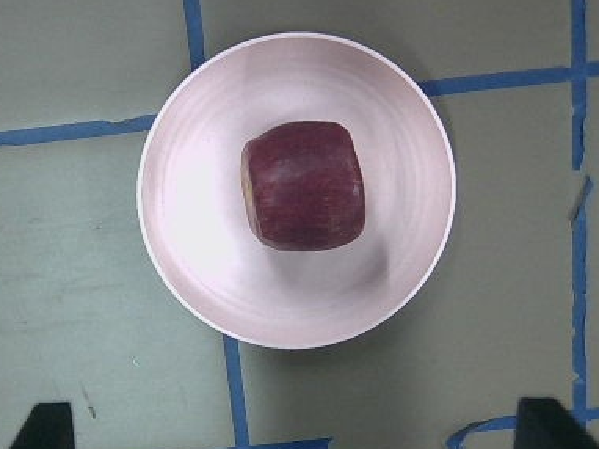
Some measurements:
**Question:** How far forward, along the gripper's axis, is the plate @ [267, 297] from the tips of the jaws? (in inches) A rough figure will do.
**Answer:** 12 inches

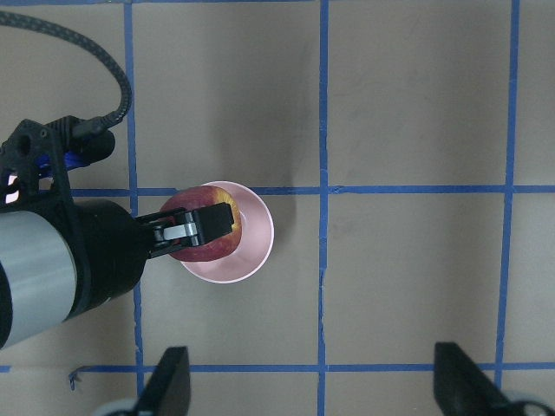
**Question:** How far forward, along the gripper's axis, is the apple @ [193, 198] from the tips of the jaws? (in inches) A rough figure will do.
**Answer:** 9 inches

